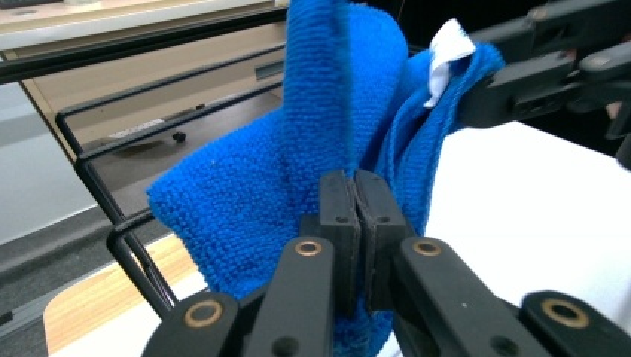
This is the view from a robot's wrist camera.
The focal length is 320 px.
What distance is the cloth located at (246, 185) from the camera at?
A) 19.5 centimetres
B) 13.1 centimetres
B
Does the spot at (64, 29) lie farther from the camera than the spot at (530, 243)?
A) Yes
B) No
A
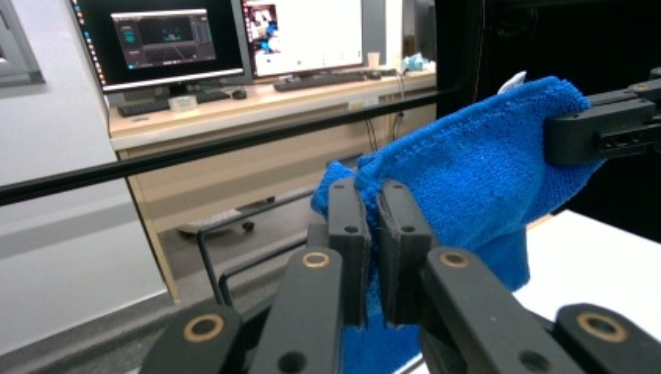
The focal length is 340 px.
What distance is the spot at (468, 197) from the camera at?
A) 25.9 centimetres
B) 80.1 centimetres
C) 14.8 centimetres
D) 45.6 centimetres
C
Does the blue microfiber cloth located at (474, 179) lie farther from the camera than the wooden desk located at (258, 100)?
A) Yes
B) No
B
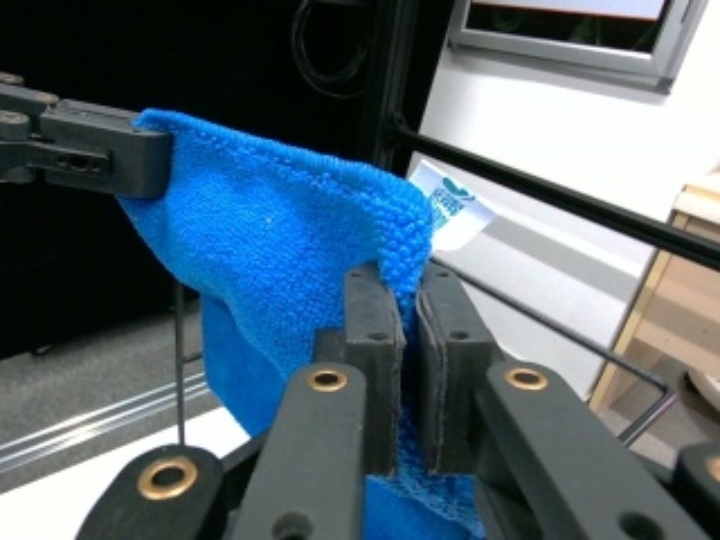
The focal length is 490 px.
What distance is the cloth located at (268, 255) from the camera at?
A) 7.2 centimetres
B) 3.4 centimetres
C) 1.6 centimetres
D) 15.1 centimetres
D
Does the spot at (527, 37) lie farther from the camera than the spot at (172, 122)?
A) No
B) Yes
B
